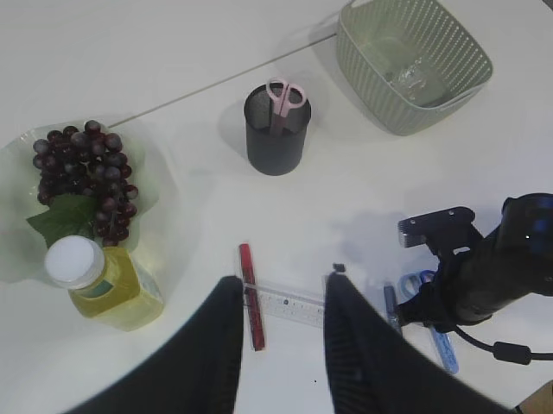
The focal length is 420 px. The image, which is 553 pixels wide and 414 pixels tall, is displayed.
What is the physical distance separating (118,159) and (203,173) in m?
0.117

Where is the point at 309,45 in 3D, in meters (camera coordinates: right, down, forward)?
(0.054, -0.245, 0.705)

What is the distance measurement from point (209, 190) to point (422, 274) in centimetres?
30.0

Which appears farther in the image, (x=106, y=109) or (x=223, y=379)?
(x=106, y=109)

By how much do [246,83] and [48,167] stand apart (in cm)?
30.8

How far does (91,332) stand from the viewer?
50.7 centimetres

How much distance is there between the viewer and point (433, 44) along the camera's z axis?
0.660 m

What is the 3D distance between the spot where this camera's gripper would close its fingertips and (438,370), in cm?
5.3

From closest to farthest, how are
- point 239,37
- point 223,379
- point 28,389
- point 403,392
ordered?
point 403,392
point 223,379
point 28,389
point 239,37

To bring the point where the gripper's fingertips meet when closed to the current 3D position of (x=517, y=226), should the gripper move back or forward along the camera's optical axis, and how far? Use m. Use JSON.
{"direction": "forward", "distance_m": 0.191}

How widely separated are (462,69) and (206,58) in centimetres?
39.1

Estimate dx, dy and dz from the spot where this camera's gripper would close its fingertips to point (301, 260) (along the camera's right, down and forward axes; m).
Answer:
(0.030, 0.057, 0.431)

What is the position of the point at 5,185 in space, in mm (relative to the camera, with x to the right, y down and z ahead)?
(-343, -9, 542)

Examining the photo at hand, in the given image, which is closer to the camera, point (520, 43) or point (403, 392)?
point (403, 392)

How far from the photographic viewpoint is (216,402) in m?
0.079

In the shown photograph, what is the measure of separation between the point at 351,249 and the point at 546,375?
0.269m

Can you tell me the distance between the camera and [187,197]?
0.583 m

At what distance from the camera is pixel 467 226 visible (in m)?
0.409

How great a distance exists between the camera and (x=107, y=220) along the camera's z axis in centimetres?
52.0

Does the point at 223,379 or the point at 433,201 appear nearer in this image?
the point at 223,379

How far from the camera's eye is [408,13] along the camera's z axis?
2.196 feet

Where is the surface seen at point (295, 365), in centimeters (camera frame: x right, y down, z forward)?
(2.2, 20.2, 50.0)

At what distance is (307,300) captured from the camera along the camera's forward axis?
52.9cm

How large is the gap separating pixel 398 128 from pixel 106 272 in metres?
0.442

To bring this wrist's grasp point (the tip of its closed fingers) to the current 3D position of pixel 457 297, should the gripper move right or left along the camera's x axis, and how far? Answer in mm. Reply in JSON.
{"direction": "right", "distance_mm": 170}

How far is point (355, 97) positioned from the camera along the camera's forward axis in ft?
2.181

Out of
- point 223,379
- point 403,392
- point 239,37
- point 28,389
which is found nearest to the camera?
point 403,392
